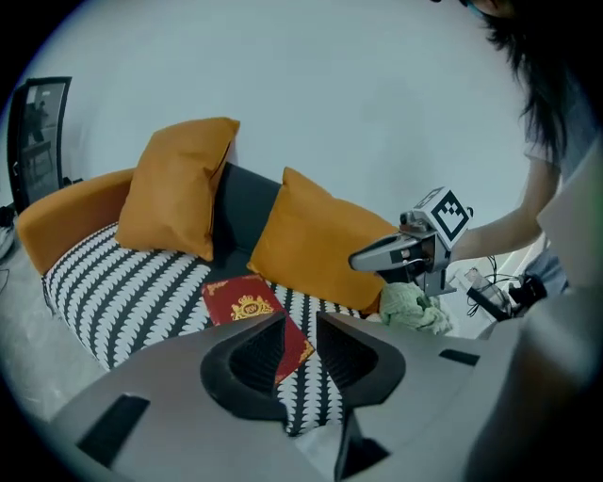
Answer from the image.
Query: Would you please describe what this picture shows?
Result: A wide-angle view from a gripper shows a sofa with a black-and-white patterned seat, two mustard-coloured cushions and a red item with gold decoration, while a person on the right holds another gripper near a pale green cloth.
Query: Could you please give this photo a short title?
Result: Grippers by a patterned sofa
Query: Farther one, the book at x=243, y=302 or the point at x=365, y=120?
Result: The point at x=365, y=120
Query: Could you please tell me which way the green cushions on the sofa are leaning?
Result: The two large cushions on the sofa are actually orange-yellow rather than green, and they lean against its back.
